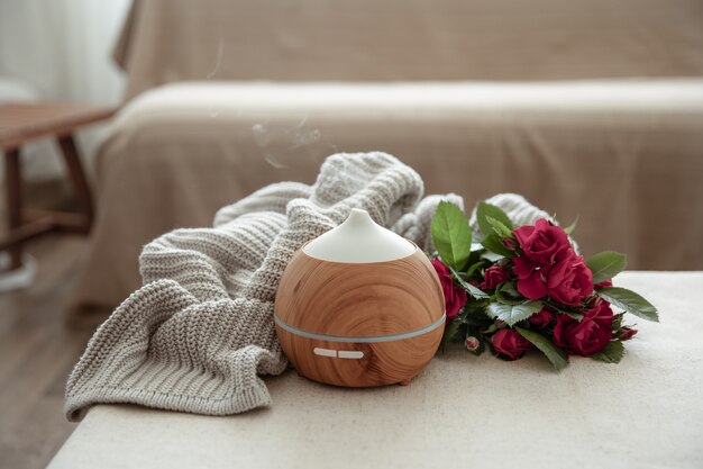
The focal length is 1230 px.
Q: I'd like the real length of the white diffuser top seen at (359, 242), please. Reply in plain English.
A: The longest side of the white diffuser top seen at (359, 242) is approximately 11 cm.
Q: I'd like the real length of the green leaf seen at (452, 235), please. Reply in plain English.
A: The longest side of the green leaf seen at (452, 235) is approximately 7 cm.
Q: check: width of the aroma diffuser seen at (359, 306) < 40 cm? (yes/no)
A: yes
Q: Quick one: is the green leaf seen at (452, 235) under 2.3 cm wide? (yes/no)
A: no
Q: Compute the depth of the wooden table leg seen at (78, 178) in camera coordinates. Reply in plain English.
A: Along the camera's viewing axis, the wooden table leg seen at (78, 178) is 298 cm out.
